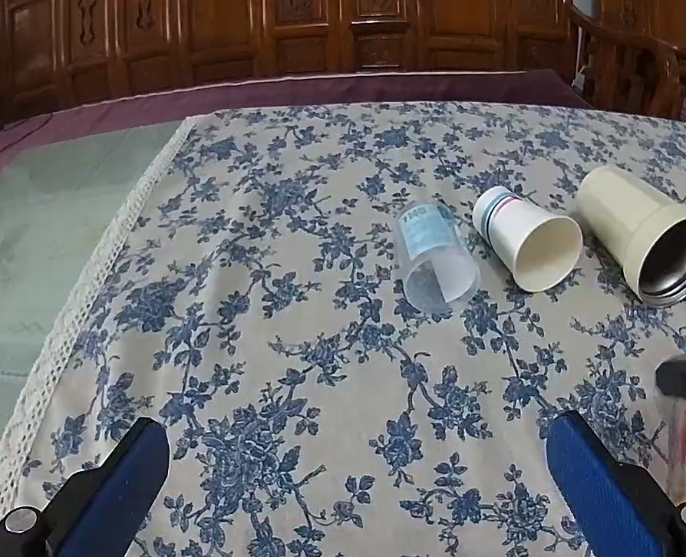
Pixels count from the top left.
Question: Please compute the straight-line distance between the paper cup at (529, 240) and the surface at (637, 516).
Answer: Around 30.7cm, point to point.

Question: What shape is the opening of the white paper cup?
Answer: The opening of the paper cup is round.

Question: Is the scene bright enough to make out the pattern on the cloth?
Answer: Yes, the scene is lit well enough for the pattern on the cloth to be clearly visible.

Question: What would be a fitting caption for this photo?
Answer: Three cups lie on their sides on a floral tablecloth in front of a robot's gripper.

